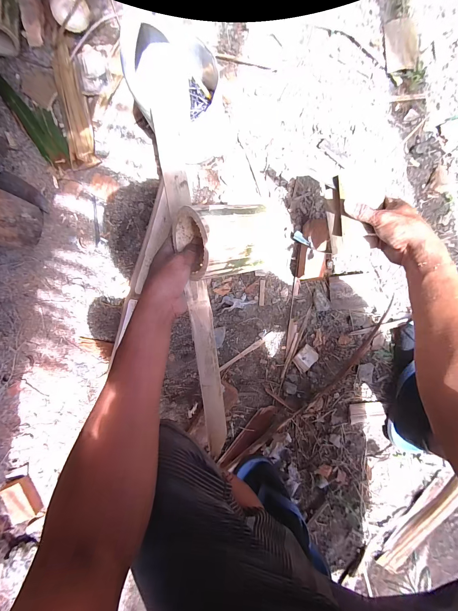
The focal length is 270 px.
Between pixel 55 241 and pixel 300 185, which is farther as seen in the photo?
pixel 55 241

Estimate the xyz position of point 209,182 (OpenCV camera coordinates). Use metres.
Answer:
(-0.043, -0.272, 0.596)

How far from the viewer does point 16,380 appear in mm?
650

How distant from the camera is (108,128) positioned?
63.7 cm

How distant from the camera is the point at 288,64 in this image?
59.8cm

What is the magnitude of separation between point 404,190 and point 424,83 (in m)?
0.232

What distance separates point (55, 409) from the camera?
0.642 metres

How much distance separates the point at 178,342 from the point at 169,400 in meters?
0.133

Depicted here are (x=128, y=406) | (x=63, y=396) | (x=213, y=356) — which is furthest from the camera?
(x=63, y=396)

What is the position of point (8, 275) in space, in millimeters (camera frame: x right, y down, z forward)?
(-545, -75, 664)

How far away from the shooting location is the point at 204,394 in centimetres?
41.8

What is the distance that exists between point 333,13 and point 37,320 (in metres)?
0.976

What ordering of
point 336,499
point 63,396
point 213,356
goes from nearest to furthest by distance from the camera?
point 213,356, point 336,499, point 63,396

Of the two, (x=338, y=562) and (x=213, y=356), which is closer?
(x=213, y=356)

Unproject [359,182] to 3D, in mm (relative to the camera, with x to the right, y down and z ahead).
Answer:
(281, -265, 580)

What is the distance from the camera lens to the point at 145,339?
30.8 cm

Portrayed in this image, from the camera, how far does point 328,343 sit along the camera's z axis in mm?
578

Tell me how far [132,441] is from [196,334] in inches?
7.12

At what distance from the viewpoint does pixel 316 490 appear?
57.5 centimetres

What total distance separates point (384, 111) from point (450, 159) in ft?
0.573

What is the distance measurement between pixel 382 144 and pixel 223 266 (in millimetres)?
512

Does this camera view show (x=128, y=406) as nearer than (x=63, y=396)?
Yes

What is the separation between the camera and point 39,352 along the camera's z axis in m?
0.649
